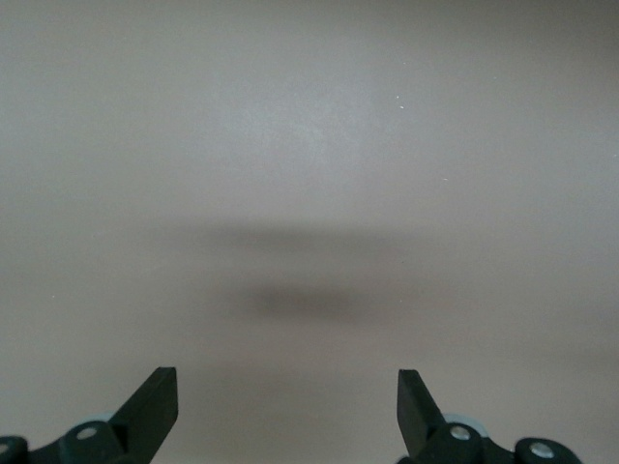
1. Find the distance between the spot at pixel (551, 438) and the camera. (Unit: centimeters) Round it.
54 centimetres
2. Who is nearer to the camera, the spot at pixel (118, 417) or the spot at pixel (330, 354)?
the spot at pixel (118, 417)
3. What is the distance between the camera and the spot at pixel (595, 262) (centimeters)? Round it.
47 centimetres
4. What depth would a depth sensor at the camera report for the spot at pixel (16, 282) (centimeters)? Round it.
46 centimetres
